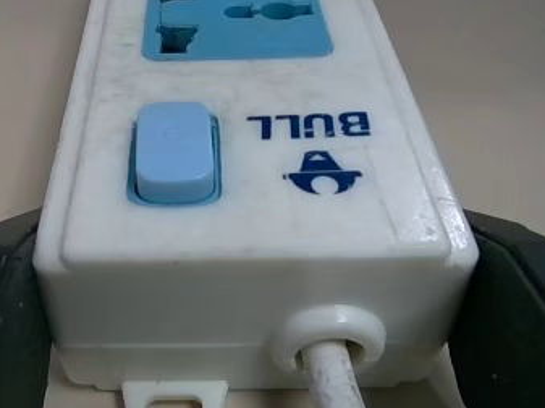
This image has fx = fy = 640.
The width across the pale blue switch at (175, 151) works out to 1.2 centimetres.
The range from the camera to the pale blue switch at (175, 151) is 8.7 centimetres.
